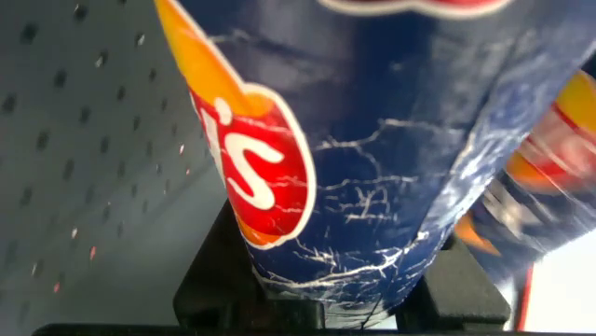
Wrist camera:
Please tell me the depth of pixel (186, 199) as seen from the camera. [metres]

0.287 m

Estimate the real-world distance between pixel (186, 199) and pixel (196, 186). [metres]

0.015 m

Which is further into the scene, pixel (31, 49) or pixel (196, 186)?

pixel (196, 186)

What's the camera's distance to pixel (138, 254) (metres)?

0.258 m

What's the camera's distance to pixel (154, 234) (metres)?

0.267 m

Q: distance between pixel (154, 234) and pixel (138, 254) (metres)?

0.020 m

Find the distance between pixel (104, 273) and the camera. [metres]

0.238 m

